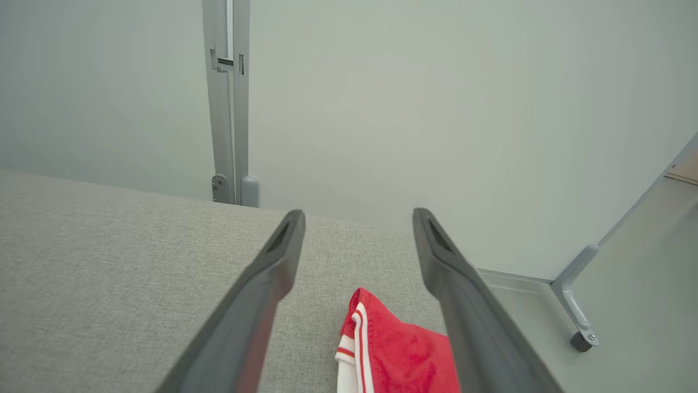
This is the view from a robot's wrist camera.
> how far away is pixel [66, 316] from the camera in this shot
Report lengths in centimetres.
It's roughly 19.8 centimetres from the lens.
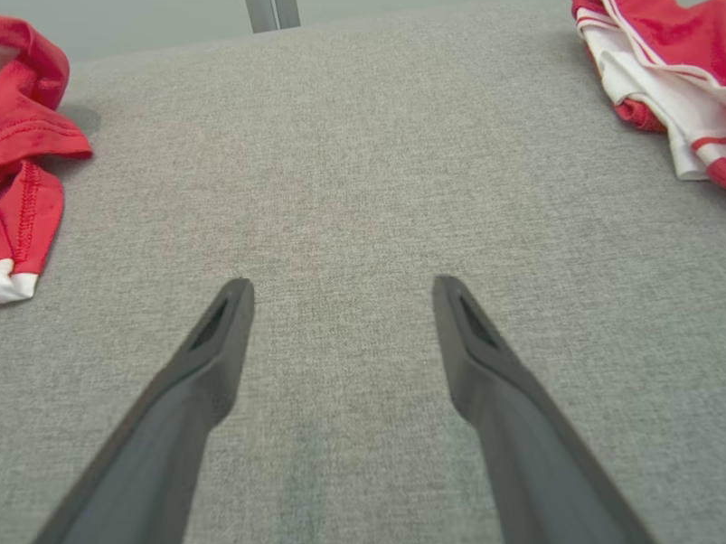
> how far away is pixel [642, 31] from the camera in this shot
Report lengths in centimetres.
It's roughly 25.0 centimetres from the lens.
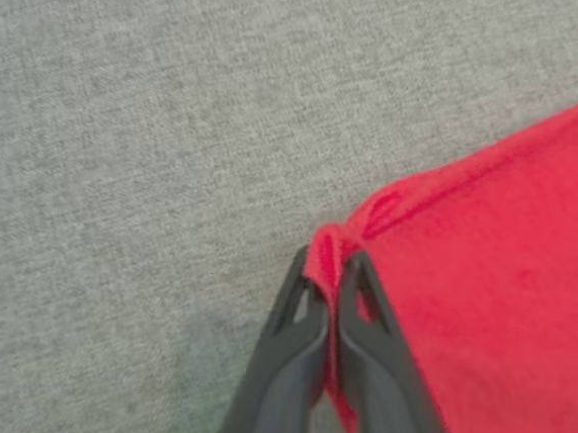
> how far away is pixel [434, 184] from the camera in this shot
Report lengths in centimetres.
It's roughly 12.9 centimetres from the lens.
